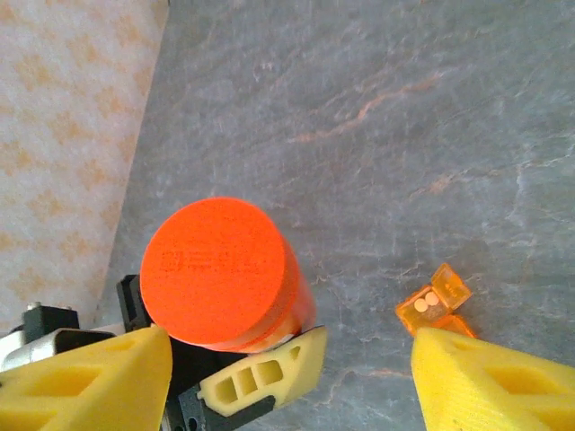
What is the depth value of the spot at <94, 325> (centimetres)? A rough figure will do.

65 centimetres

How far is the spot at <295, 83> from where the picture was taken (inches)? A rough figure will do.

17 inches

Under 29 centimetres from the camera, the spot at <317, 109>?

no

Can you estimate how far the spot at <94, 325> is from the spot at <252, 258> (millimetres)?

672 millimetres

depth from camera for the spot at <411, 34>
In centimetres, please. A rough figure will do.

35 centimetres

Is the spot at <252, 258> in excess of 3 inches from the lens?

yes

